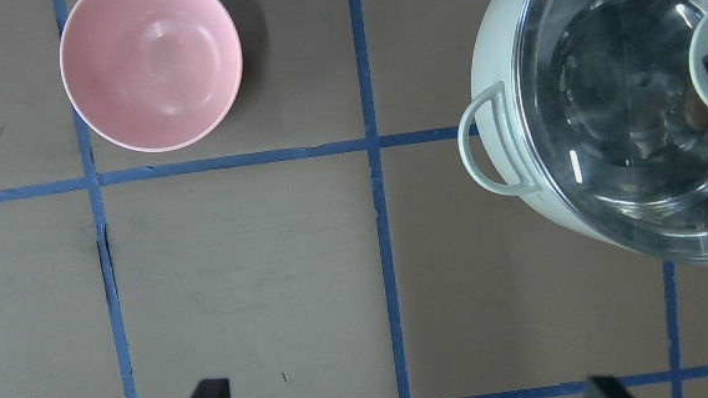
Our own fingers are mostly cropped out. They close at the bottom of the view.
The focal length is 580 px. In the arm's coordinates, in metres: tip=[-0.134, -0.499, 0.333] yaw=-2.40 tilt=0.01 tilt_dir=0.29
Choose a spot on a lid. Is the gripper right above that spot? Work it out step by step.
Lid: at (650, 166)
Spot straight below the gripper: (378, 212)
Error right in the image ≈ 0.203 m
Error up in the image ≈ 0.041 m
Image right, in the arm's axes = (cos(yaw), sin(yaw)) = (cos(-2.40), sin(-2.40)) = (-0.737, -0.675)
Image up, in the arm's axes = (-sin(yaw), cos(yaw)) = (0.675, -0.737)
Move = error right * image right + error up * image up = 0.203 * (-0.737, -0.675) + 0.041 * (0.675, -0.737) = (-0.122, -0.167) m
New position = tip + move = (-0.134, -0.499) + (-0.122, -0.167) = (-0.256, -0.666) m
Distance to move = sqrt((-0.122)^2 + (-0.167)^2) = 0.207 m
Lined up (within 0.02 m)? 0.207 >= 0.02, so no
